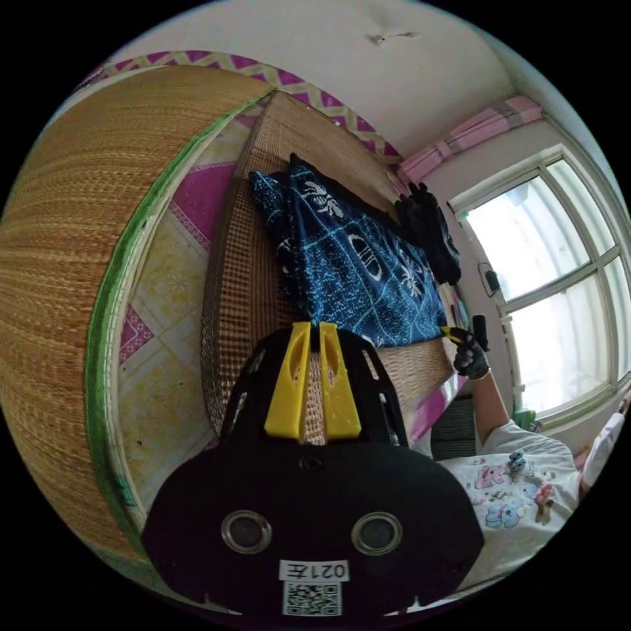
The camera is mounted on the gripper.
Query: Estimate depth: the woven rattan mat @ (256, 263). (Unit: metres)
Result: Estimated at 0.189 m.
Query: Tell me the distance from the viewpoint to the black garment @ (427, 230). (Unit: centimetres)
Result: That's 56.1 cm.
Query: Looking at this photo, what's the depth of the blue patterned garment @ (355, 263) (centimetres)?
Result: It's 25.1 cm away.
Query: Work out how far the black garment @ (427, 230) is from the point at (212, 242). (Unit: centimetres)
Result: Looks like 68.9 cm.
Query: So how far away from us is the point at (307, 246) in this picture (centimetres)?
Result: About 20.1 cm from the camera.
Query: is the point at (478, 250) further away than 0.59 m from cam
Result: yep
